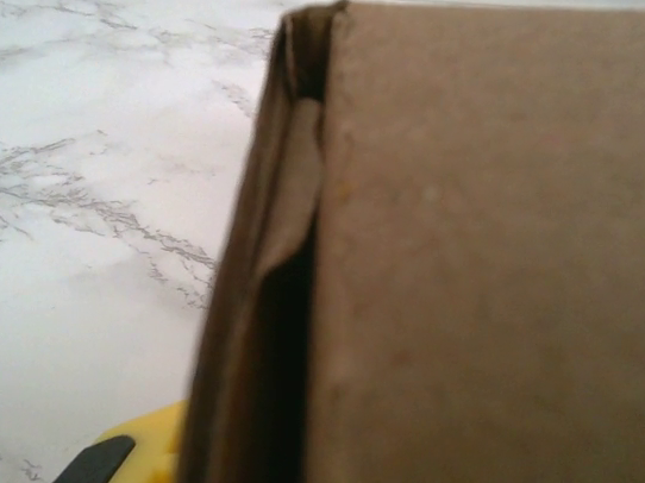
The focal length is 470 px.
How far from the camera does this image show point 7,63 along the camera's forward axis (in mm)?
290

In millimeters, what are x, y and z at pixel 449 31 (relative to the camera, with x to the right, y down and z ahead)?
(19, -31, 70)

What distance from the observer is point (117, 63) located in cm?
29.0

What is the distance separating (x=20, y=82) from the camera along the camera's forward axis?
10.98 inches

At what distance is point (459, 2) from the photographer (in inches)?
13.74

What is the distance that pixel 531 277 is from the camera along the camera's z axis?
4.8 cm

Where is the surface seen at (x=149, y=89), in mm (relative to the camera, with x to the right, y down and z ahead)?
(-104, -91, 275)

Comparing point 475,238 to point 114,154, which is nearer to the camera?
point 475,238

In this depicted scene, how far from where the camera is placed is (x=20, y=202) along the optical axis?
0.225 meters

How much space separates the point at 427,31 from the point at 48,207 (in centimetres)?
21.6

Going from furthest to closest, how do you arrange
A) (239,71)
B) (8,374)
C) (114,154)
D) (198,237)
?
1. (239,71)
2. (114,154)
3. (198,237)
4. (8,374)

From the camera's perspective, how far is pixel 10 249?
0.210 metres

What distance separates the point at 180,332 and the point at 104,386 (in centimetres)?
3.4

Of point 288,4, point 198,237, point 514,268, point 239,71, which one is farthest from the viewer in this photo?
point 288,4

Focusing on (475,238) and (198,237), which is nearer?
(475,238)

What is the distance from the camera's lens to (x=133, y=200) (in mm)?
227

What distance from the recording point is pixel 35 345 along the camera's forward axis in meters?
0.183

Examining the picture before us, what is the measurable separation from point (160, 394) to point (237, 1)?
0.279 metres

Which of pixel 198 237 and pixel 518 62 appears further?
pixel 198 237

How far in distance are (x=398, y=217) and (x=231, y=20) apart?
1.024 ft

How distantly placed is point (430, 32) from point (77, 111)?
255 mm

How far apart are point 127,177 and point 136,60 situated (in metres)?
0.103

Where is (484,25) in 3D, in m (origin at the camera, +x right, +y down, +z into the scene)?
(0.024, -0.032, 0.070)
